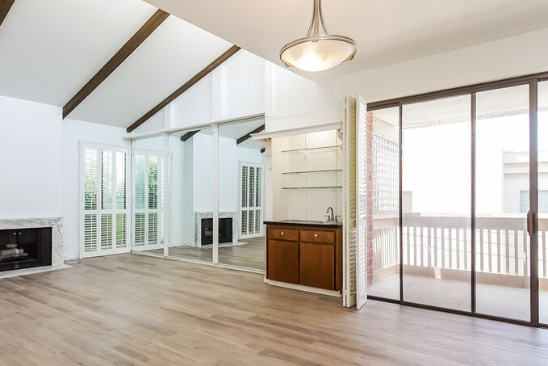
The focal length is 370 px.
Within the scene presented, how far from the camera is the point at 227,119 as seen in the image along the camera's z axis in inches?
264

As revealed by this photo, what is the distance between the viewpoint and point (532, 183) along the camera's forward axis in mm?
3888

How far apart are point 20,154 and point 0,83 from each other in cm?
119

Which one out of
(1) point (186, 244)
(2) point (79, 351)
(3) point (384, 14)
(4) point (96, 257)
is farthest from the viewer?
(1) point (186, 244)

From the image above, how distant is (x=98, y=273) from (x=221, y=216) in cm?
427

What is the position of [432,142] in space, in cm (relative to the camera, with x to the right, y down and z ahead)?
(173, -42, 443)

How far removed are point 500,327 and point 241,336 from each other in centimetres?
249

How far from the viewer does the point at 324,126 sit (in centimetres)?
509

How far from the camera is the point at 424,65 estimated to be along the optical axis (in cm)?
451

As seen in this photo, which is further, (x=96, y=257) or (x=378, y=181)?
(x=96, y=257)

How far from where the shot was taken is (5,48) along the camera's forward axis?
5110 millimetres

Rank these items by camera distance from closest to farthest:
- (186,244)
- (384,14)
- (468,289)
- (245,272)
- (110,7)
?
1. (384,14)
2. (468,289)
3. (110,7)
4. (245,272)
5. (186,244)

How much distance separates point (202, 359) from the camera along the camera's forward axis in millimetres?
2710

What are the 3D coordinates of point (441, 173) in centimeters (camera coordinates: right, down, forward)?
(181, -8, 436)

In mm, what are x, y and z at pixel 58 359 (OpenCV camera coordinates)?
(-1649, 1349, 2591)

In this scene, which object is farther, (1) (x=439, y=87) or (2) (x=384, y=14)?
(1) (x=439, y=87)

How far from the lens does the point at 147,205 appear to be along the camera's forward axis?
853cm

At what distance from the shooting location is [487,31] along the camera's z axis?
3922mm

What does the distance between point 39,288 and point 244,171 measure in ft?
22.8

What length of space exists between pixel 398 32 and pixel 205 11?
1874 millimetres

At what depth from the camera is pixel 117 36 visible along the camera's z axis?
560 cm

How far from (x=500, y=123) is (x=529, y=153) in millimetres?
410

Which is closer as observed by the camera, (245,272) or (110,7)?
(110,7)
